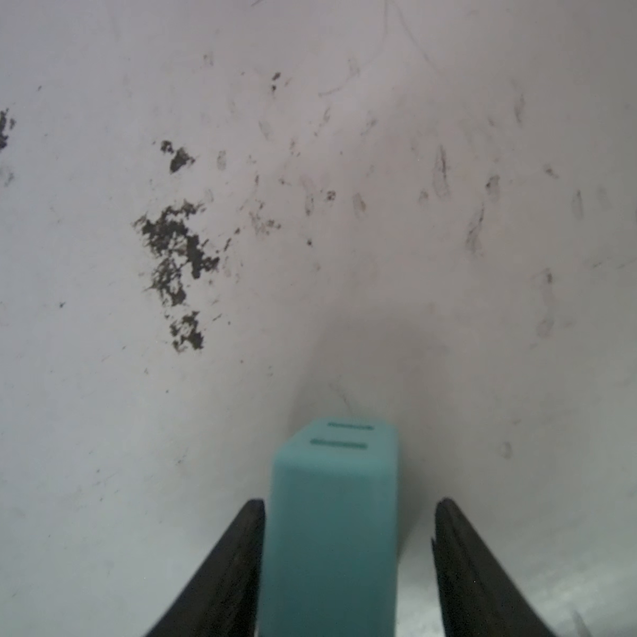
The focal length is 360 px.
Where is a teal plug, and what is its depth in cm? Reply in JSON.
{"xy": [350, 600], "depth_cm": 6.4}
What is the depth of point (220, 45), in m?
0.12
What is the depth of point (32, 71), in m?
0.13
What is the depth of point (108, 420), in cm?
12.0
